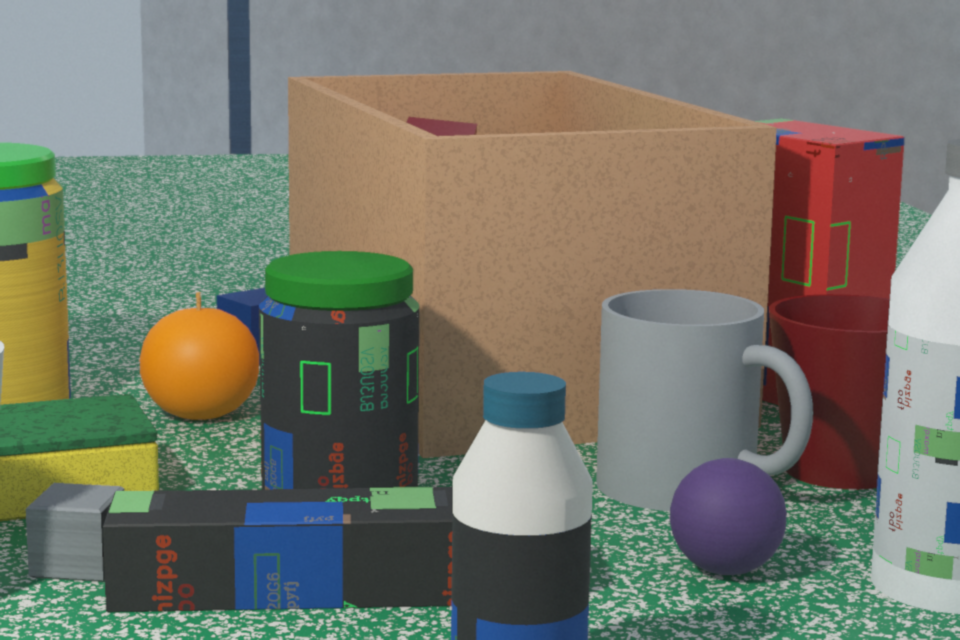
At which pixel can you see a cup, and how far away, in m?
(835, 383), 0.919 m

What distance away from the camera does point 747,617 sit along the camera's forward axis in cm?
77.4

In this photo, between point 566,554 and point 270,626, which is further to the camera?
point 270,626

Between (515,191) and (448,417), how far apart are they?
0.12 meters

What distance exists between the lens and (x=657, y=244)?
1.00 m

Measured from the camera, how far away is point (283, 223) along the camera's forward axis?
64.01 inches

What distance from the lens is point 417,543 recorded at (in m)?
0.77

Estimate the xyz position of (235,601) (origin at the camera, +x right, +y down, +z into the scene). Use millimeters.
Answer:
(-102, 118, 772)

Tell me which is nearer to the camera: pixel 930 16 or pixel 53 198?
pixel 53 198

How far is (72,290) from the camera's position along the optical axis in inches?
53.35

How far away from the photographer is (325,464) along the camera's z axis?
0.87m

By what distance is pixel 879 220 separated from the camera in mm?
1063

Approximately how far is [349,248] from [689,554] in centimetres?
36.1

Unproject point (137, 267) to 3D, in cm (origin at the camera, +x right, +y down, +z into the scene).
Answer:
(-26.7, -4.1, 143.7)

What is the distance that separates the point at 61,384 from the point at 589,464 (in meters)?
0.29

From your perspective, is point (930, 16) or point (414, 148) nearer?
point (414, 148)

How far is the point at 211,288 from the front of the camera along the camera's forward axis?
4.490 feet

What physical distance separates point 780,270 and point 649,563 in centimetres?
29.1

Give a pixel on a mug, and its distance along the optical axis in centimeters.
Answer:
(686, 391), 88.8 centimeters
